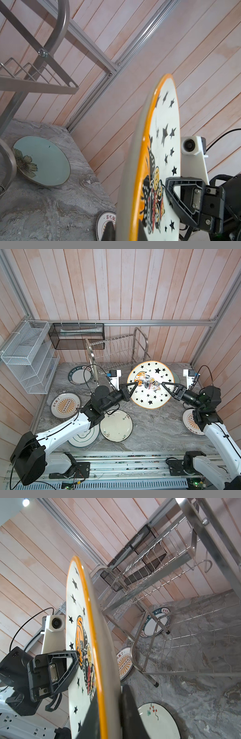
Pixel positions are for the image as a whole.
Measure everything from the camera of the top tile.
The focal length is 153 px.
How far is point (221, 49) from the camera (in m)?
0.580
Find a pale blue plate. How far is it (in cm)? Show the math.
Location: (43, 161)
Edges: (19, 139), (62, 183)
Size in the image = √((62 − 19)² + (183 − 139)²) = 62 px
Actual size ≈ 19.3 cm
Depth = focal length × actual size / size in the image = 153 × 19.3 / 62 = 47.6 cm
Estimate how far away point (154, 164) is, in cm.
14.4
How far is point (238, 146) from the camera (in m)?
0.557
